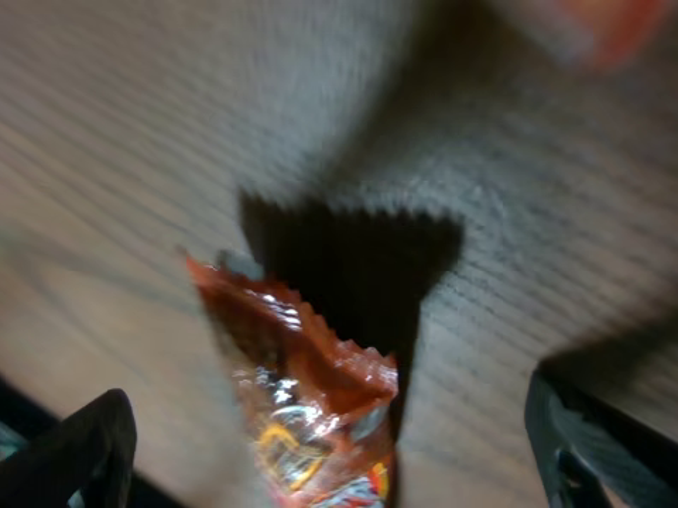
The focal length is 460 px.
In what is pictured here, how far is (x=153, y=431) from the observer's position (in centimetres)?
20.6

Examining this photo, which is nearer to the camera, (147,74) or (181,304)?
(147,74)

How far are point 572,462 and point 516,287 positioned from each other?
0.098ft

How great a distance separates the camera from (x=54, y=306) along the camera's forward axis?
17.5 cm

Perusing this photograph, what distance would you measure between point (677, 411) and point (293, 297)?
7.6cm

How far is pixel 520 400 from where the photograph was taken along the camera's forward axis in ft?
0.289

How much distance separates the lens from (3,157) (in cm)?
13.3

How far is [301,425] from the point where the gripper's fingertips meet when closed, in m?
0.009

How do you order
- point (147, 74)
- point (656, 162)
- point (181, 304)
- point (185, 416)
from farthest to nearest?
point (185, 416), point (181, 304), point (147, 74), point (656, 162)

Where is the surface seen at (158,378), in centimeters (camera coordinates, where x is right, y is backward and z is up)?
(-6.9, -17.2, -4.8)

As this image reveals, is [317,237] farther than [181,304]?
No

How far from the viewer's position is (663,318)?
0.078 m

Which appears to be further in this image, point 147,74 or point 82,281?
point 82,281

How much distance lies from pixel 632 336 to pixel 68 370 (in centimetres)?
22.2

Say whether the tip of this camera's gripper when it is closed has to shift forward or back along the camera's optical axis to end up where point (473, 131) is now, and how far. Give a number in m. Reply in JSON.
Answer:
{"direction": "back", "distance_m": 0.022}

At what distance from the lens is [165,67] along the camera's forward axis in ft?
0.295

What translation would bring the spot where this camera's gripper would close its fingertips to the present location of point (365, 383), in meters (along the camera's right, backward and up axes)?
(0.010, -0.002, 0.007)

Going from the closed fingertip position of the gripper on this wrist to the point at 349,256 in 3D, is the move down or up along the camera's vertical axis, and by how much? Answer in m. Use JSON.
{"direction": "up", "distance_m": 0.034}

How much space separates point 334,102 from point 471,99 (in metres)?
0.023

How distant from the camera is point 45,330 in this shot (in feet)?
0.631

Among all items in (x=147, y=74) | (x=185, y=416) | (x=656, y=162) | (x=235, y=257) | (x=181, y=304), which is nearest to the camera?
(x=656, y=162)

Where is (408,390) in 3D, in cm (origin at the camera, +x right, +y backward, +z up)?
(1.7, -11.5, -3.4)

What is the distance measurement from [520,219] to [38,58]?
112 mm

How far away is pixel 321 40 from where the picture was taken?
74mm

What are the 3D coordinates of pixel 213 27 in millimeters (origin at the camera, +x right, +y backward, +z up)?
(-22, -81, 41)

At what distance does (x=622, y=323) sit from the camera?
0.267ft

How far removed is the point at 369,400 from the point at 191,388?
0.092 metres
